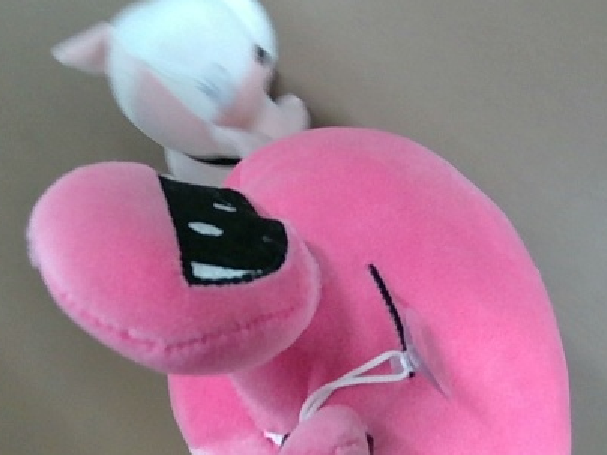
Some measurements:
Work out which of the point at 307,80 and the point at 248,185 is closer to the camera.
The point at 248,185
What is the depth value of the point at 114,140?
~558 millimeters
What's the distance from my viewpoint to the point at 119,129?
~555 millimeters
